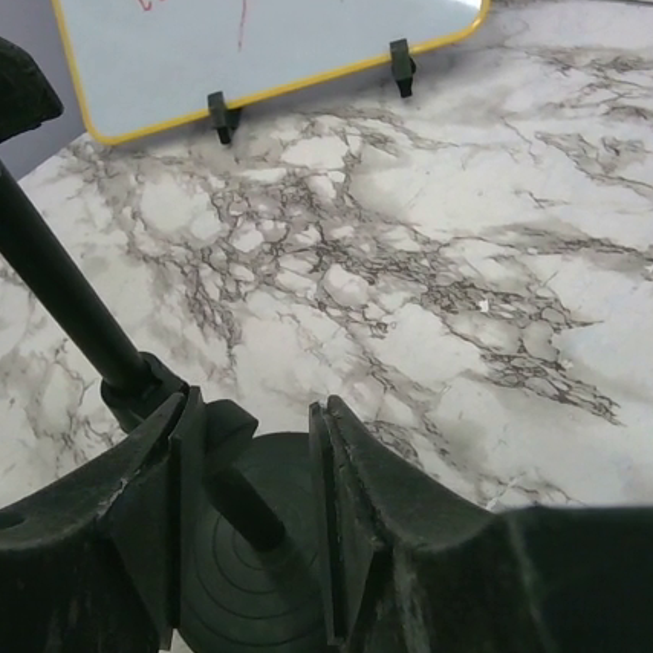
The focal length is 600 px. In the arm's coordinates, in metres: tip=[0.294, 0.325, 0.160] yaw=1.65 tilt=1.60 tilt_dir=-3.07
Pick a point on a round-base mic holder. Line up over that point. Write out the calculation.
Round-base mic holder: at (253, 623)
Where the gripper would land: (369, 598)
Offset right in the image ≈ -0.050 m
Offset up in the image ≈ -0.008 m
Image right, in the arm's axes = (cos(yaw), sin(yaw)) = (cos(1.65), sin(1.65)) = (-0.079, 0.997)
Image up, in the arm's axes = (-sin(yaw), cos(yaw)) = (-0.997, -0.079)
Move = offset right × image right + offset up × image up = -0.050 × (-0.079, 0.997) + (-0.008) × (-0.997, -0.079) = (0.012, -0.049) m
Target = tip + move = (0.294, 0.325) + (0.012, -0.049) = (0.306, 0.276) m
Distance to move = √(0.012² + (-0.049)²) = 0.050 m
Lined up before the move (within 0.02 m)? 0.050 ≥ 0.02, so no
